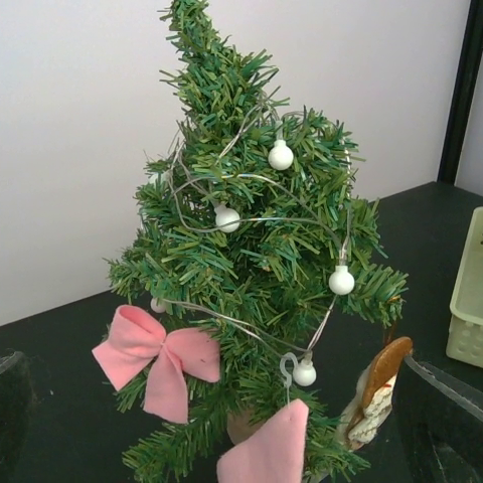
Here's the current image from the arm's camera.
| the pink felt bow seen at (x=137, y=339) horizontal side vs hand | left |
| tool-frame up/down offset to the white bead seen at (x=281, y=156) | up by 0.6 inches |
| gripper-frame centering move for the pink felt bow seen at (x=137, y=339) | left by 2.5 inches, down by 5.2 inches |
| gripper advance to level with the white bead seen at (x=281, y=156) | 6.7 inches |
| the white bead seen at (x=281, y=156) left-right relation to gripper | right |
